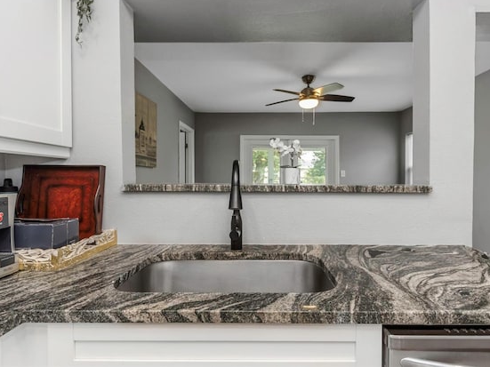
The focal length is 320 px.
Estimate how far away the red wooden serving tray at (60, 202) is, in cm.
125.9
